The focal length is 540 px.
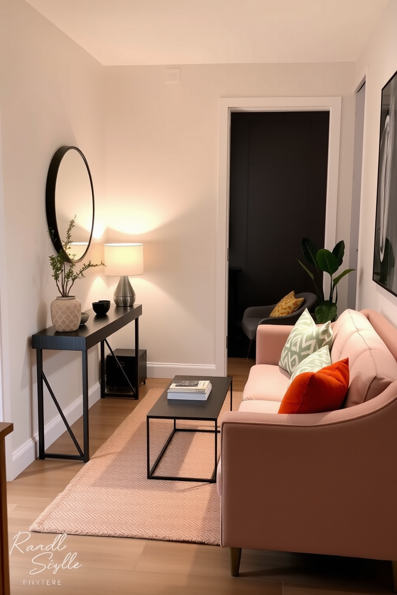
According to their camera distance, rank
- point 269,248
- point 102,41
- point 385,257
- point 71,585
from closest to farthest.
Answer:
1. point 71,585
2. point 385,257
3. point 102,41
4. point 269,248

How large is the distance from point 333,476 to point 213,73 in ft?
11.7

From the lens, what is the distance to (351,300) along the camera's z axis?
463 centimetres

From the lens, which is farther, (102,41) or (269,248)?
(269,248)

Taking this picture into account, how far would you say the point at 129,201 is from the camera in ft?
15.5

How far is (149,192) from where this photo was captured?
470 cm

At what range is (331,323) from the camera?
3.74m

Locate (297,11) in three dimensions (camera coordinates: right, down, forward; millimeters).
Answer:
(588, -1705, 3246)

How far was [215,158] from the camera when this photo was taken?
15.0 ft

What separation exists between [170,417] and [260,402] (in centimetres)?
47

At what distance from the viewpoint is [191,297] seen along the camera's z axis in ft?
15.6

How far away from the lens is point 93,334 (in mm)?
3271

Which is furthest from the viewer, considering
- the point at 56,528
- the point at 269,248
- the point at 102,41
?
the point at 269,248

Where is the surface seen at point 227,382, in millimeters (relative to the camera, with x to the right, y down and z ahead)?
(185, 532, 3422)

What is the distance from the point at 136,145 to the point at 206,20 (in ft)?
4.69

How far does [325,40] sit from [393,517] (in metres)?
3.20

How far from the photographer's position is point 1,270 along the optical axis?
9.39ft

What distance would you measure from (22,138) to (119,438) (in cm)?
193

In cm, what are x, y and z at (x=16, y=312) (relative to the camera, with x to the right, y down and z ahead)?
(-100, 8, 300)

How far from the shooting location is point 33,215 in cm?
319

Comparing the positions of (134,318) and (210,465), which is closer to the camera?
(210,465)

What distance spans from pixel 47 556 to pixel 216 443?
973 millimetres

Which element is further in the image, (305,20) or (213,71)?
(213,71)
